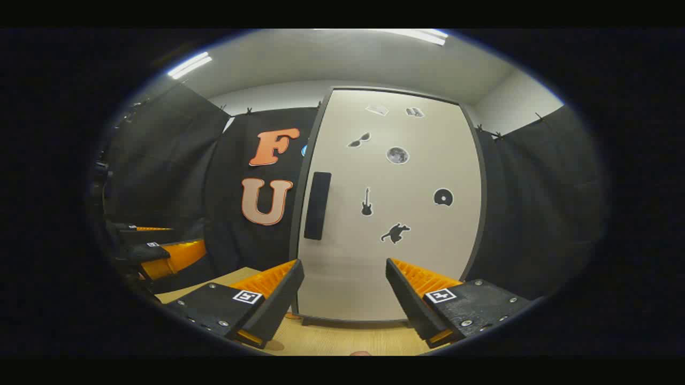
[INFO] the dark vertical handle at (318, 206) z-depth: 11.9 in
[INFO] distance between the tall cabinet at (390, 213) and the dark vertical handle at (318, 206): 5.3 in
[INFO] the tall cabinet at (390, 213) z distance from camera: 12.0 in
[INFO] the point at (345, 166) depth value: 13.2 in
